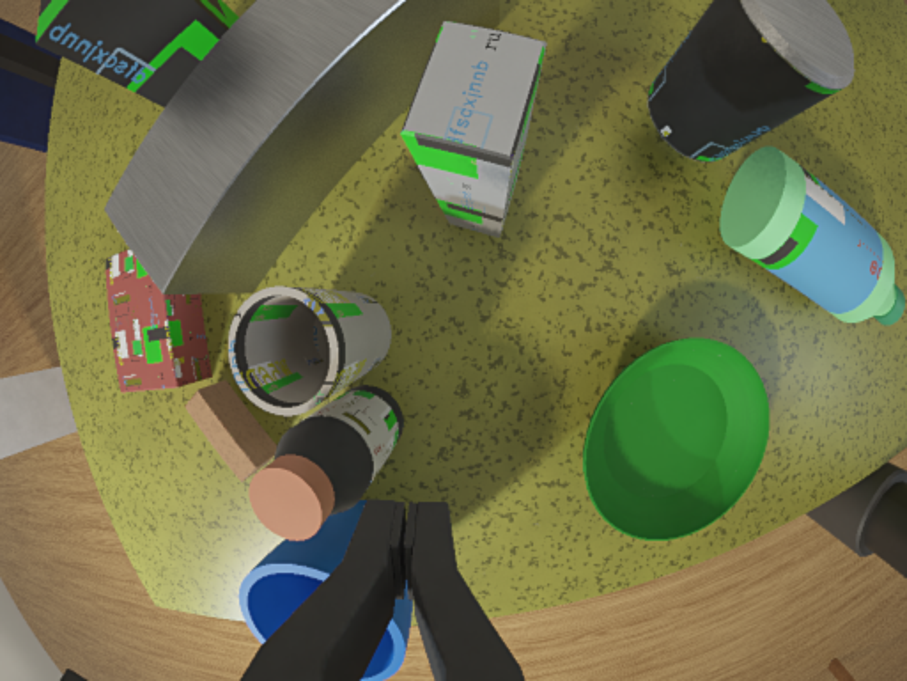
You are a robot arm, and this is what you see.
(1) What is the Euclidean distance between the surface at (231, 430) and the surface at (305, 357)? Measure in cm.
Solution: 7.1 cm
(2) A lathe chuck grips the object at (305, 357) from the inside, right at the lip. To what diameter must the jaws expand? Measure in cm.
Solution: 4.4 cm
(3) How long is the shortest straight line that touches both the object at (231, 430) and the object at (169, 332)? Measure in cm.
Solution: 0.9 cm
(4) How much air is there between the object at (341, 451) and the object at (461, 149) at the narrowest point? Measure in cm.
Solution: 10.2 cm
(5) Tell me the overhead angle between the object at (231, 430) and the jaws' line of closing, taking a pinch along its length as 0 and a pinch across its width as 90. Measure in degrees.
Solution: 48°
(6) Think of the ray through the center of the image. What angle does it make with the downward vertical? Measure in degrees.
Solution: 8°
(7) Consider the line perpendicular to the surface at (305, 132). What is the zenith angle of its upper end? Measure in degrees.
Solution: 90°
